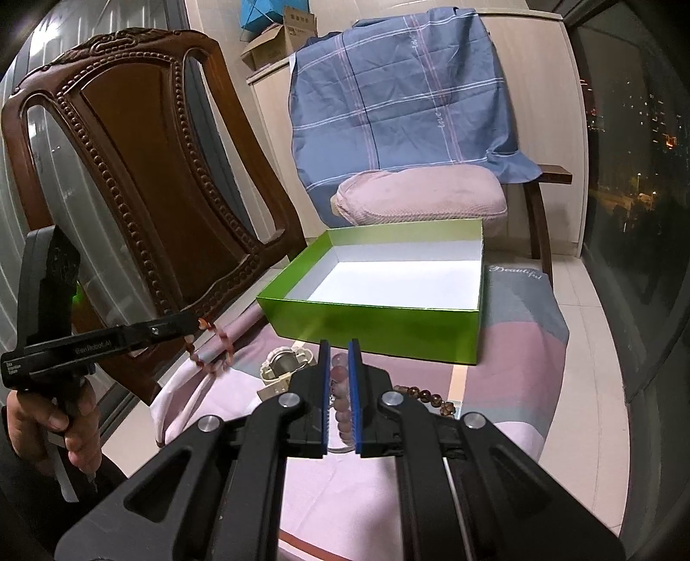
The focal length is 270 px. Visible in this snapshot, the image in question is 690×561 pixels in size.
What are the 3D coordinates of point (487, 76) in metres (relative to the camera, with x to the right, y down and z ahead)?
(0.533, -0.743, 0.636)

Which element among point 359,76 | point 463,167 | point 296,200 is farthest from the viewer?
point 296,200

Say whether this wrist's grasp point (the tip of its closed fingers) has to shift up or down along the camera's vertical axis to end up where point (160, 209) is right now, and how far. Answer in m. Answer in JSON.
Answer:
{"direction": "up", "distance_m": 0.135}

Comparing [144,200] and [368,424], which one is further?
[144,200]

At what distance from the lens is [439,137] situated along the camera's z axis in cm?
87.3

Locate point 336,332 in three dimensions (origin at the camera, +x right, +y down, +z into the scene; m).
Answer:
(-0.006, 0.058, 0.301)

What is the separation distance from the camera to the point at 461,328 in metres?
0.216

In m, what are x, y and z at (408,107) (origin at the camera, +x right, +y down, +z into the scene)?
(0.264, -0.679, 0.858)

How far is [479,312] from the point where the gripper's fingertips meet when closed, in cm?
13.7

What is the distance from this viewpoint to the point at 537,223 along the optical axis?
2.326 ft

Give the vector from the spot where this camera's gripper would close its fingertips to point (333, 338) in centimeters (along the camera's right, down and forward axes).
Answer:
(-1.1, 3.2, 18.3)

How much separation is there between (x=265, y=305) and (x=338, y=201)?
339 millimetres

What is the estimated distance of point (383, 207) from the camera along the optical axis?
1.608ft

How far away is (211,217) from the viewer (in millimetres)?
357

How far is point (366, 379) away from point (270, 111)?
149.1 cm

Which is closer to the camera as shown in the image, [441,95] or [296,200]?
[441,95]

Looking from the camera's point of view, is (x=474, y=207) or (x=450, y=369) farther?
(x=474, y=207)

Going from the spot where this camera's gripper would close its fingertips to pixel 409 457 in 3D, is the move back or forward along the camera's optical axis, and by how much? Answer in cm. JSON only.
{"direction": "back", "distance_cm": 7.9}

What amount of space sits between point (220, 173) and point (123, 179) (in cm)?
109.5

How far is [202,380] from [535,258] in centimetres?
128.1

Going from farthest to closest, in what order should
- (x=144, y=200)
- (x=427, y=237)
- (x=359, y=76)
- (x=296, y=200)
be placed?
(x=296, y=200), (x=359, y=76), (x=427, y=237), (x=144, y=200)

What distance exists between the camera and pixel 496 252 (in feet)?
3.602

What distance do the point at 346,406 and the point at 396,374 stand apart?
0.161m

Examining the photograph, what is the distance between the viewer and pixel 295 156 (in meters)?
1.049

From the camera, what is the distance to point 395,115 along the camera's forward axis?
0.894 metres

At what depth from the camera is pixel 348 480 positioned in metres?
0.176

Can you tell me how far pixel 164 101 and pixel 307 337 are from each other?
425 mm
